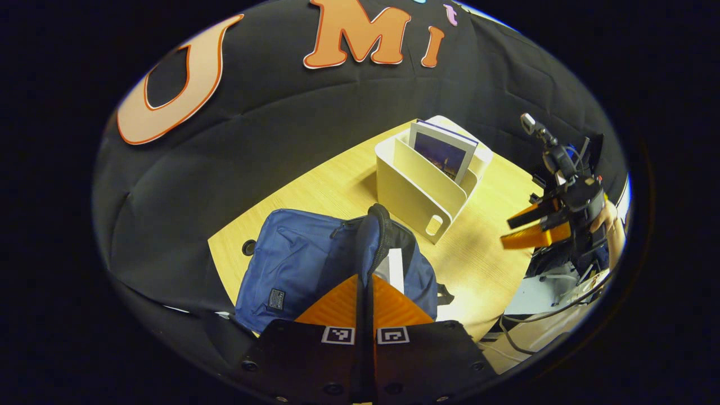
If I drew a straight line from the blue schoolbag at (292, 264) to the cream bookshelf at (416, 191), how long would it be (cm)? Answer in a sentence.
The Euclidean distance from the blue schoolbag at (292, 264) to the cream bookshelf at (416, 191) measures 28.1 cm.

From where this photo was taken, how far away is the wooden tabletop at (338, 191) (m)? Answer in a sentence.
The wooden tabletop at (338, 191) is at a depth of 0.533 m.

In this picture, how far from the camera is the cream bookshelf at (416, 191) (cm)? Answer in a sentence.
The distance between the lens and the cream bookshelf at (416, 191) is 34.4 cm.

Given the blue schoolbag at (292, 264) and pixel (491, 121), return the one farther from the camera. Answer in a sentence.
Between the blue schoolbag at (292, 264) and pixel (491, 121), the greater distance from the camera belongs to pixel (491, 121).

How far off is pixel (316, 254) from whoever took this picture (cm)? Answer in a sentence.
Seen from the camera, pixel (316, 254) lies at a depth of 31.3 cm.

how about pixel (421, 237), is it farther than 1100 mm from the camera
Nope.

